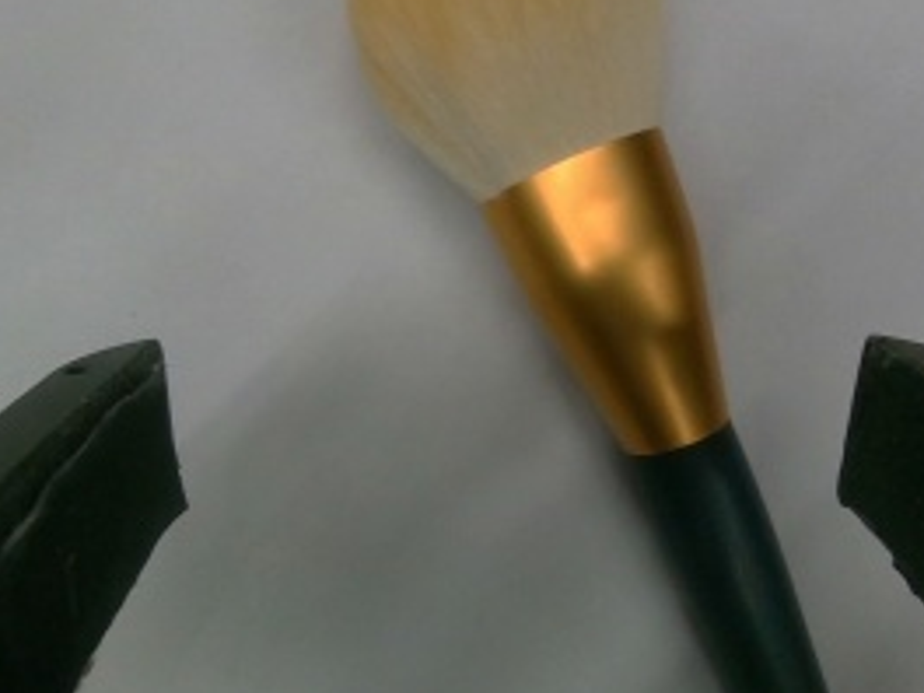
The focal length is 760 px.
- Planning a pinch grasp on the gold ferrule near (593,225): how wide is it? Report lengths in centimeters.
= 2.3
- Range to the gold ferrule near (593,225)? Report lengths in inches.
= 4.3
